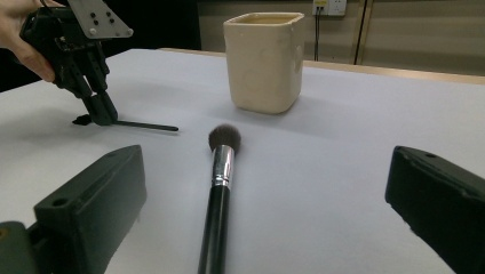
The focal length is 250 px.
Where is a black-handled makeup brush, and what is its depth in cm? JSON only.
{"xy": [224, 137], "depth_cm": 24.2}
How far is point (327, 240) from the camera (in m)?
0.169
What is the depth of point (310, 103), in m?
0.338
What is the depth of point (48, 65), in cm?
26.4
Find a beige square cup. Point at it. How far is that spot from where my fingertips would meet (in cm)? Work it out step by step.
Where the fingertips would meet: at (261, 150), depth ~ 11.2 cm
Beige square cup: at (263, 34), depth ~ 26.0 cm
Forward = object depth - fingertip depth = 26.0 - 11.2 = 14.8 cm
Right of the fingertips ~ 1.4 cm
Down from the fingertips ~ -11.3 cm
Distance = sqrt(forward**2 + right**2 + down**2) = sqrt(14.8**2 + 1.4**2 + (-11.3)**2) = 18.7 cm
